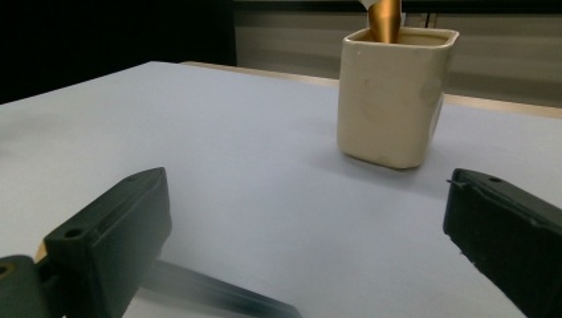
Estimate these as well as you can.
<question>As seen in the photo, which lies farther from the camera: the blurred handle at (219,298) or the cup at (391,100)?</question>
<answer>cup</answer>
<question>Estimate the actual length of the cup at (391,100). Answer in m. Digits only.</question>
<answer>0.131</answer>
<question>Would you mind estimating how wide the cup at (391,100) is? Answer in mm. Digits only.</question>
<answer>81</answer>
